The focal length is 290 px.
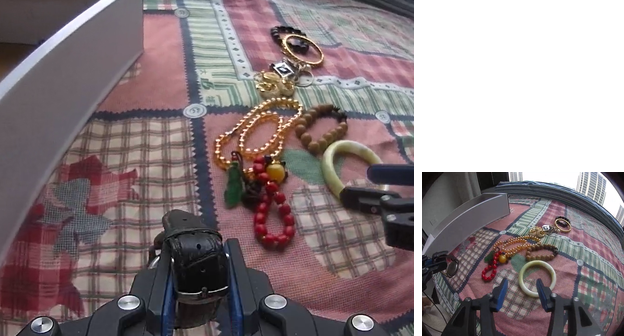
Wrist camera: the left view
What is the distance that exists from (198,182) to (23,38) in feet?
1.173

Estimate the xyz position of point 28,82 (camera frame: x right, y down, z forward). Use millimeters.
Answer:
(-120, -59, 161)

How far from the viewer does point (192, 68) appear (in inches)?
13.00

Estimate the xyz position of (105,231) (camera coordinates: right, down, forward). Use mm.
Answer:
(-76, 47, 201)

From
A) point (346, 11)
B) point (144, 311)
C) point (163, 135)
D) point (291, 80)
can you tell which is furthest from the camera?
point (346, 11)

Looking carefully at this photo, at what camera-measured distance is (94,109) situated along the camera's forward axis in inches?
10.71

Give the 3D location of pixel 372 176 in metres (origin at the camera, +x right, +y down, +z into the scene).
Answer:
(0.151, 0.007, 0.231)

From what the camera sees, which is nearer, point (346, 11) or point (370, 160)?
point (370, 160)

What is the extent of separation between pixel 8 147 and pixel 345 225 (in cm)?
26.9

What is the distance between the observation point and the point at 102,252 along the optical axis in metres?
0.191

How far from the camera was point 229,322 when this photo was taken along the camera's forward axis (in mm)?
172

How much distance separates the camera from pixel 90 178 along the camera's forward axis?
228 millimetres

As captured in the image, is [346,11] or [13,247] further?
[346,11]

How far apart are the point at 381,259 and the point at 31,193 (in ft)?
0.983

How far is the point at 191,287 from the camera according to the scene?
0.322 ft

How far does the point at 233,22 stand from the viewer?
16.66 inches

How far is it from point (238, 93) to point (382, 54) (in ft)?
1.153

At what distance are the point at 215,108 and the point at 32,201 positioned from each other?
7.72 inches

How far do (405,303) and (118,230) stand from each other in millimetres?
247

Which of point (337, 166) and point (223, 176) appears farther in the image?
point (337, 166)

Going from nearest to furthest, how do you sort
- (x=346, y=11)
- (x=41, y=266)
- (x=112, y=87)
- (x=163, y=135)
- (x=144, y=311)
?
1. (x=144, y=311)
2. (x=41, y=266)
3. (x=163, y=135)
4. (x=112, y=87)
5. (x=346, y=11)

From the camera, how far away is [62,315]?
6.13 inches

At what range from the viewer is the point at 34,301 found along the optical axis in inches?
6.35
